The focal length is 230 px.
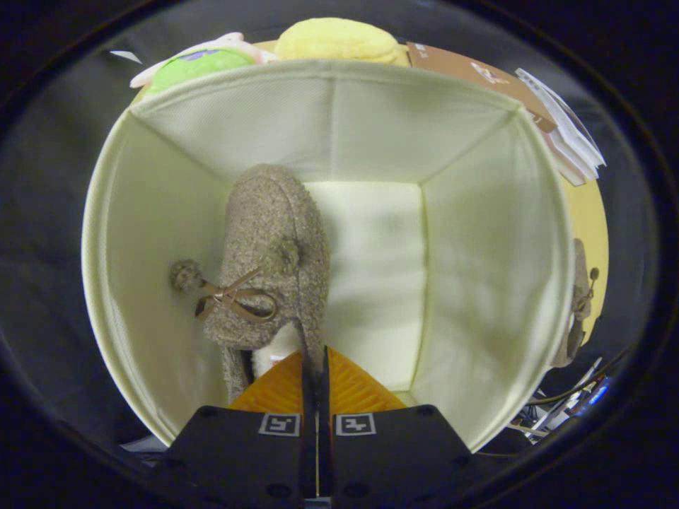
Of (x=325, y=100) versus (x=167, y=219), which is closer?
(x=325, y=100)

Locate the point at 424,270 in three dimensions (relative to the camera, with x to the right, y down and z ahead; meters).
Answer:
(0.088, 0.018, 0.230)

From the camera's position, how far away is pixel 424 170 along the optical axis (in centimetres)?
19.0

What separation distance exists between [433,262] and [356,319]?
0.101 meters

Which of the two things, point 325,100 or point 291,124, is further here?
point 291,124

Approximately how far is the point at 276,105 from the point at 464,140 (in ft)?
0.397

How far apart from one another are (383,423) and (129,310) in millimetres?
139

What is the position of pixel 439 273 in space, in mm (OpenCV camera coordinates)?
(95, 20, 205)

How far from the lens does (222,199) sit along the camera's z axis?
0.642 feet

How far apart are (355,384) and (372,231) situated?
0.169 meters

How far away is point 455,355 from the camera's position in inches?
6.45

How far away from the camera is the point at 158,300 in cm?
11.3

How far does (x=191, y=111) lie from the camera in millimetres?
83

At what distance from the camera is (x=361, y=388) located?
0.293 ft

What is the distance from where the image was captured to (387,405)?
7.3 centimetres

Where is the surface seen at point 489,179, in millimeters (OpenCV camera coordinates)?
(102, -59, 125)

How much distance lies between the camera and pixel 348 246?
229 mm

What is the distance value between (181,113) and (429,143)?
0.160 metres

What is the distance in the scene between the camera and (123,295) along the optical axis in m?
0.082

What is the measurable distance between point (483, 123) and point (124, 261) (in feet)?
0.735

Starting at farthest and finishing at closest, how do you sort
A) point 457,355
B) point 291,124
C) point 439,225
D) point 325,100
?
point 439,225 → point 457,355 → point 291,124 → point 325,100

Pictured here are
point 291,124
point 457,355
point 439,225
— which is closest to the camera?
point 291,124

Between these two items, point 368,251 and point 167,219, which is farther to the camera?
point 368,251
